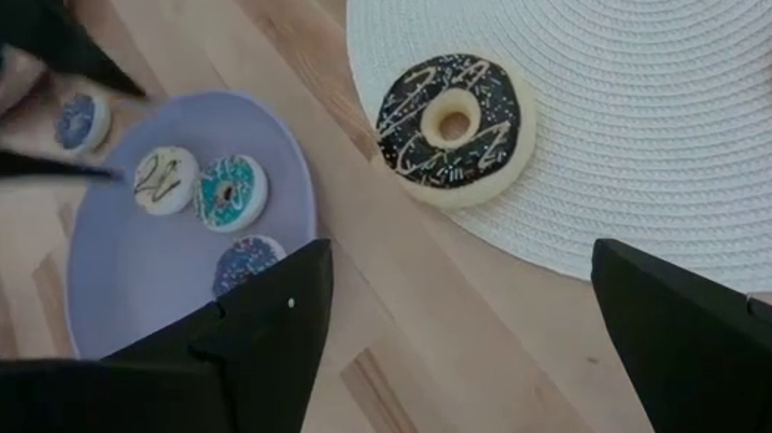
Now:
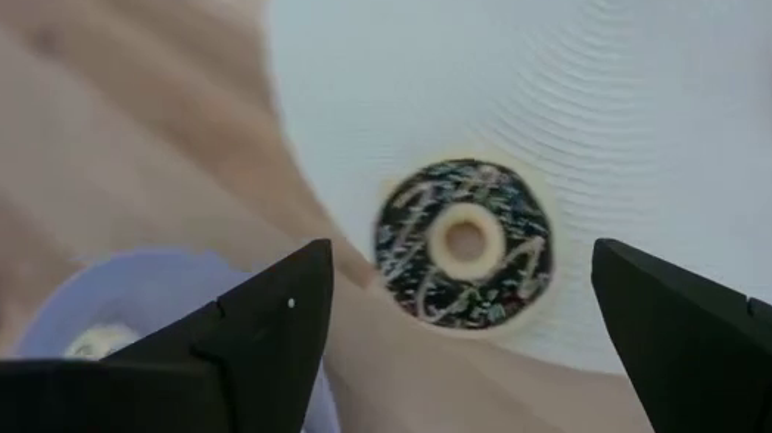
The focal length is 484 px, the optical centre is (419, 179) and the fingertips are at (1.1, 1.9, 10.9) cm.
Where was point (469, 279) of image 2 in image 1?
[442, 146]
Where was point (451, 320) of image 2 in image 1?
[419, 175]
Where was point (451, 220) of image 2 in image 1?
[444, 100]
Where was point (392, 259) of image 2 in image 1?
[389, 121]
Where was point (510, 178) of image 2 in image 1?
[497, 73]
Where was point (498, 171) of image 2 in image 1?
[489, 65]
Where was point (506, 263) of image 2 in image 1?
[475, 138]
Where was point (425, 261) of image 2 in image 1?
[413, 127]
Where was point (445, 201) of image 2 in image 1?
[443, 83]
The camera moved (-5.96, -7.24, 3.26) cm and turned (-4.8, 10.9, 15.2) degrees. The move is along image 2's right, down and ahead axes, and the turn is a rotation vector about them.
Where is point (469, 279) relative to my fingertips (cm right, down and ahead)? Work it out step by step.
Same point in image 1: (442, 146)
Lens distortion: small
Without the rotation = (442, 146) rotated by (4.8, -10.9, -15.2) degrees = (335, 112)
Disparity in y = 112 − 279 = -167 px
Pixels from centre = 112 − 179 = -67 px
Depth = (focal length × move down − pixels from centre × move ahead) / disparity = (484 × (-7.24) − (-67) × 3.26) / (-167) = (-3504.16 − (-218.42)) / (-167) = -3285.74 / (-167) = 19.7 cm
Right of the camera = (x − centre x) × depth / focal length = (469 − 419) × 19.7 / 484 = 2.0 cm
Down from the camera = (y − centre y) × depth / focal length = (279 − 179) × 19.7 / 484 = 4.1 cm
From the fingertips = (right, down, depth) − fingertips = (2.0, 4.1, 19.7) − (1.1, 1.9, 10.9) = (0.9, 2.2, 8.8) cm
Would the fingertips close on that exact spot? no
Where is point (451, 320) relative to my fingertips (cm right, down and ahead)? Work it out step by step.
Same point in image 1: (419, 175)
Lens distortion: small
Without the rotation = (419, 175) rotated by (4.8, -10.9, -15.2) degrees = (320, 147)
Disparity in y = 147 − 320 = -173 px
Pixels from centre = 147 − 179 = -32 px
Depth = (focal length × move down − pixels from centre × move ahead) / disparity = (484 × (-7.24) − (-32) × 3.26) / (-173) = (-3504.16 − (-104.32)) / (-173) = -3399.84 / (-173) = 19.7 cm
Right of the camera = (x − centre x) × depth / focal length = (451 − 419) × 19.7 / 484 = 1.3 cm
Down from the camera = (y − centre y) × depth / focal length = (320 − 179) × 19.7 / 484 = 5.7 cm
From the fingertips = (right, down, depth) − fingertips = (1.3, 5.7, 19.7) − (1.1, 1.9, 10.9) = (0.2, 3.8, 8.8) cm
Would the fingertips close on that exact spot? no
